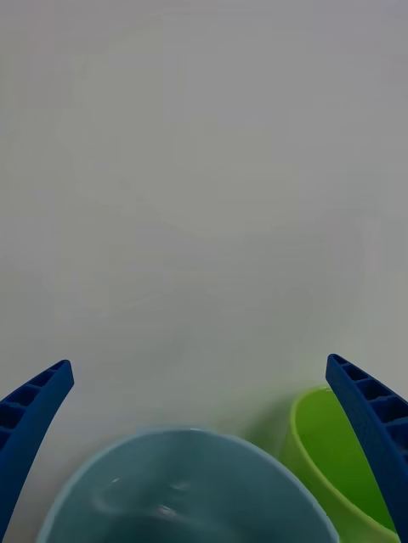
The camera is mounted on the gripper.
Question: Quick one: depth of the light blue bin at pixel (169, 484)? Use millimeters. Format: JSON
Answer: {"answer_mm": 254}

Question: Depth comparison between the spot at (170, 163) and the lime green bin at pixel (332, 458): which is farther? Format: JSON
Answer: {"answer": "lime green bin at pixel (332, 458)"}

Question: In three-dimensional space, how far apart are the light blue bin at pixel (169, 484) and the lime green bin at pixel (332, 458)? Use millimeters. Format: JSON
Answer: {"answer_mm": 195}

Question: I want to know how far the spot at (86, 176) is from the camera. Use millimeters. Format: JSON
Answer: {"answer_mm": 194}

